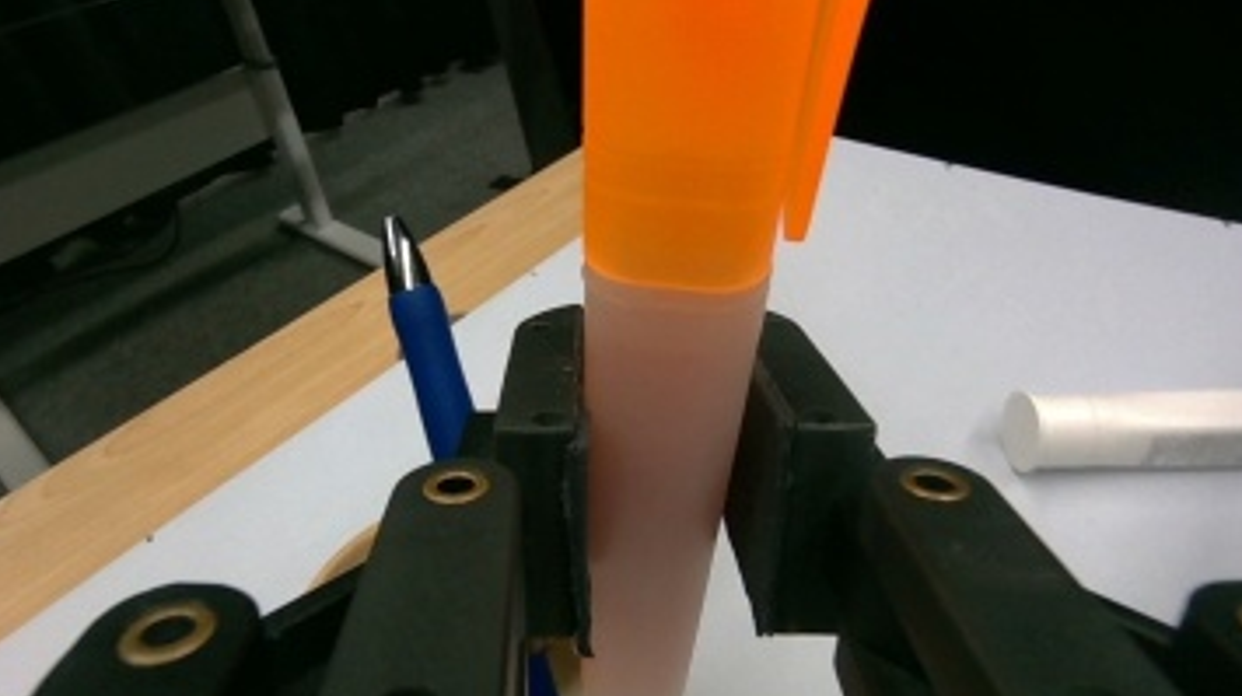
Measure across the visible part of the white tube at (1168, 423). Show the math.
Actual size ≈ 2.3 cm
Opposite edges: (1168, 394), (1169, 467)
Apparent size = √((1169 - 1168)² + (467 - 394)²) = 73 px
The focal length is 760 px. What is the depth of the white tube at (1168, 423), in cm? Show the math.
Distance from the camera = focal length · actual size / apparent size = 760 · 2.3 / 73 = 23.9 cm
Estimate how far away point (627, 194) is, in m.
0.07
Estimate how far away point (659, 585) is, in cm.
9.9
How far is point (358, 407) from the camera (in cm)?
31.1
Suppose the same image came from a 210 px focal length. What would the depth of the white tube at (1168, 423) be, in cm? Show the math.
Distance from the camera = focal length · actual size / apparent size = 210 · 2.3 / 73 = 6.6 cm
